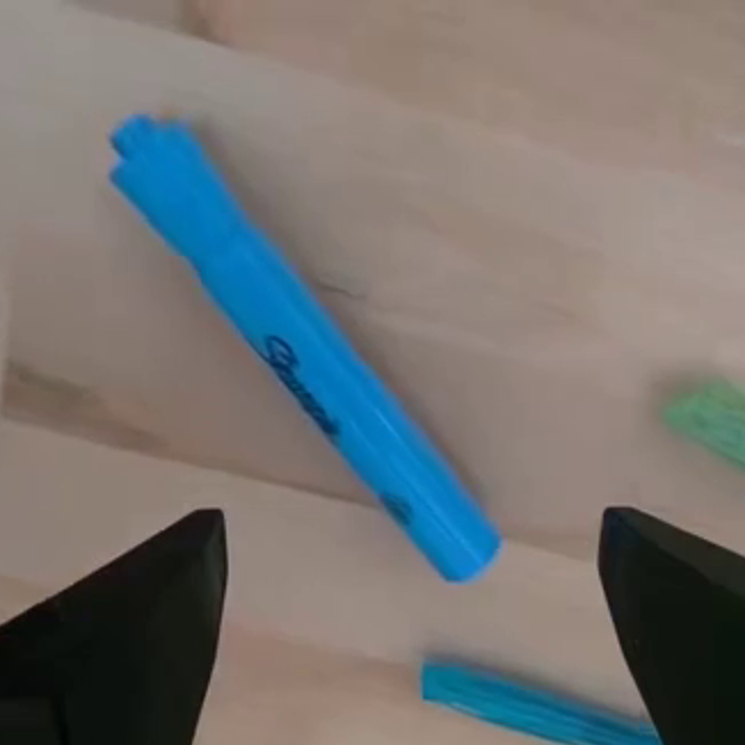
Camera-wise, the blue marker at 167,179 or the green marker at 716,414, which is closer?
the blue marker
